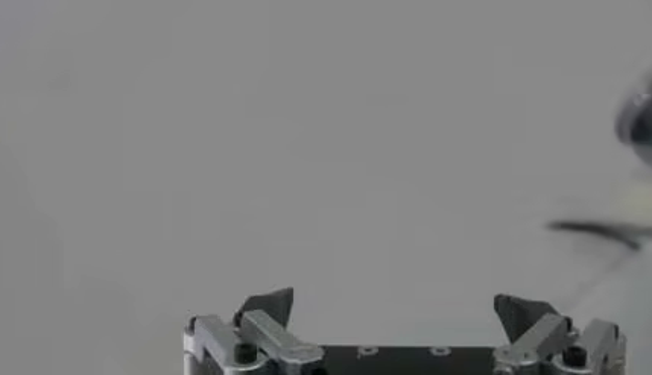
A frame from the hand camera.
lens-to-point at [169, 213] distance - 0.628 m
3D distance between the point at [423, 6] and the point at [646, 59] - 0.303 m
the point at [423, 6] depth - 0.611 m
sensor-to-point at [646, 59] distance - 0.613 m
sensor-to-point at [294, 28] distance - 0.616 m
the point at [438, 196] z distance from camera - 0.624 m
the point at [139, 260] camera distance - 0.631 m
